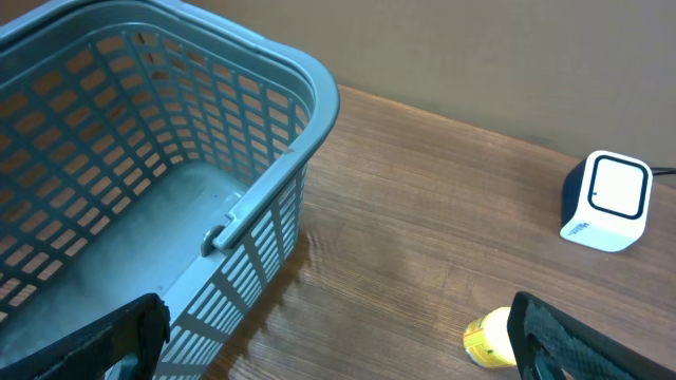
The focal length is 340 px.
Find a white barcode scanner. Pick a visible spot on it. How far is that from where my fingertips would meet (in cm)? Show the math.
Where the fingertips would meet: at (334, 311), depth ≈ 9.5 cm
White barcode scanner: at (608, 181), depth ≈ 48.2 cm
Forward = object depth − fingertip depth = 48.2 − 9.5 = 38.7 cm
Right of the fingertips ≈ 38.6 cm
Down from the fingertips ≈ -4.8 cm
Distance = √(forward² + right² + down²) = √(38.7² + 38.6² + (-4.8)²) = 54.9 cm
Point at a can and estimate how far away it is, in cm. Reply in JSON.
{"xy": [487, 343], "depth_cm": 37.6}
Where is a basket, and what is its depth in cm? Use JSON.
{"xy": [167, 112], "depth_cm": 44.2}
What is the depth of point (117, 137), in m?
0.415
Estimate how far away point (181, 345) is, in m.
0.261
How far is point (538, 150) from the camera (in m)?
0.610
